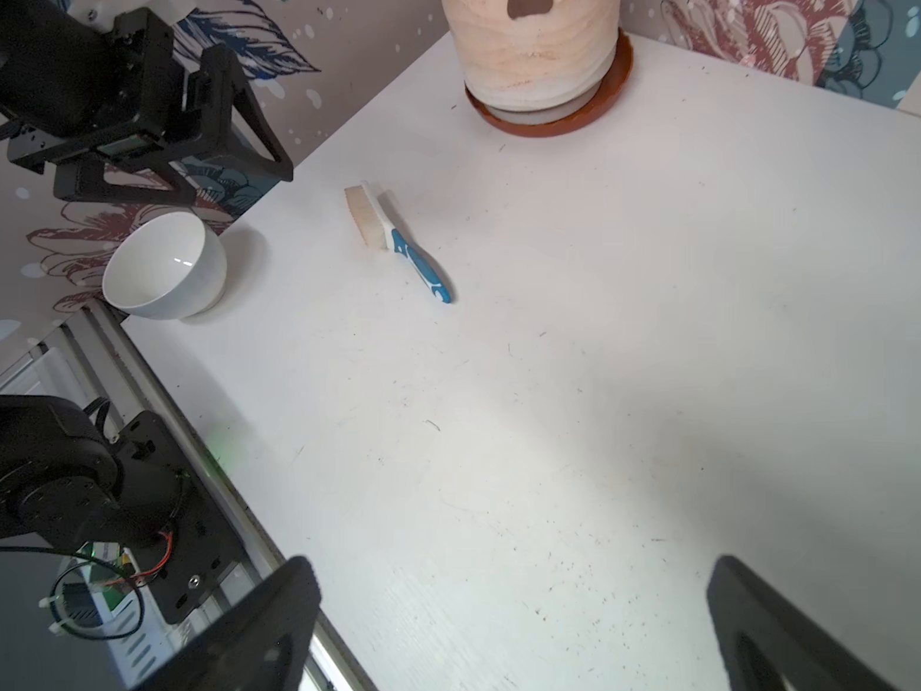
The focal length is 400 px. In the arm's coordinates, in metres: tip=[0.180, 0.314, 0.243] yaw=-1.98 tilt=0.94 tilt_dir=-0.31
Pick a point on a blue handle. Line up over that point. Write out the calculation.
Blue handle: at (432, 279)
Spot straight below the gripper: (556, 570)
Offset right in the picture ≈ -0.115 m
Offset up in the picture ≈ 0.249 m
Picture right, in the arm's axes = (cos(yaw), sin(yaw)) = (cos(-1.98), sin(-1.98)) = (-0.398, -0.917)
Picture up, in the arm's axes = (-sin(yaw), cos(yaw)) = (0.917, -0.398)
Move = offset right · picture right + offset up · picture up = -0.115 · (-0.398, -0.917) + 0.249 · (0.917, -0.398) = (0.274, 0.006) m
New position = tip + move = (0.180, 0.314) + (0.274, 0.006) = (0.454, 0.320) m
Distance to move = √(0.274² + 0.006²) = 0.274 m
Lined up already (within 0.02 m)? 0.274 ≥ 0.02, so no
